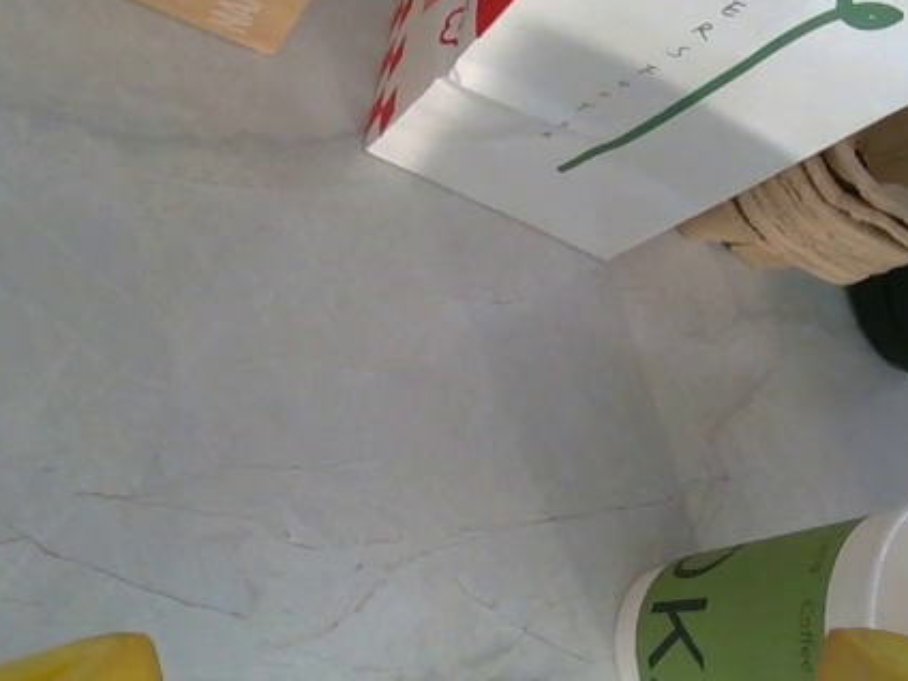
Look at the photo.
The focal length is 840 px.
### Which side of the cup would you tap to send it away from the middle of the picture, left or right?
left

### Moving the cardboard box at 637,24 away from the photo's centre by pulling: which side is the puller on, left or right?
right

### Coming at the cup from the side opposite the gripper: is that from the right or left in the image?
right

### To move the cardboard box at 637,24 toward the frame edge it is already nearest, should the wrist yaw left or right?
left

